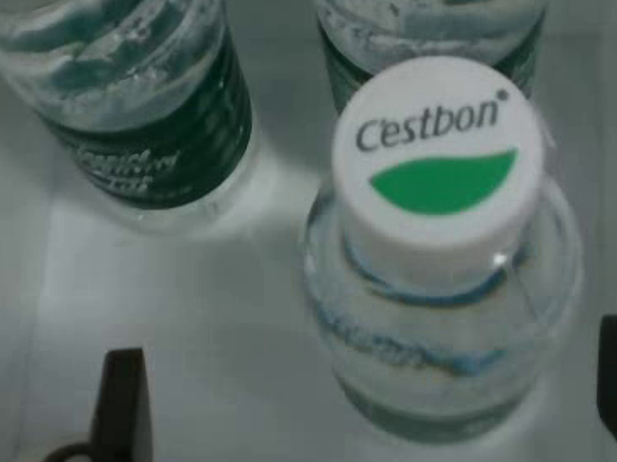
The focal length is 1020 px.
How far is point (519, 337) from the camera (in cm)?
20.3
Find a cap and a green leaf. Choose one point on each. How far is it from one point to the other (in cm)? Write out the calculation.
Cap: at (440, 139), depth ~ 16.5 cm
Green leaf: at (433, 187), depth ~ 16.3 cm
Offset in the image plane ~ 0.8 cm
Depth offset = 16.5 - 16.3 = 0.2 cm
Distance = sqrt(offset in the image plane**2 + depth offset**2) = sqrt(0.8**2 + 0.2**2) = 0.8 cm
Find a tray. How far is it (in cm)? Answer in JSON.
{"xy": [252, 418], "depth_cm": 33.2}
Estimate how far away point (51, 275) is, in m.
0.359
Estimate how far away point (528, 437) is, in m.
0.315
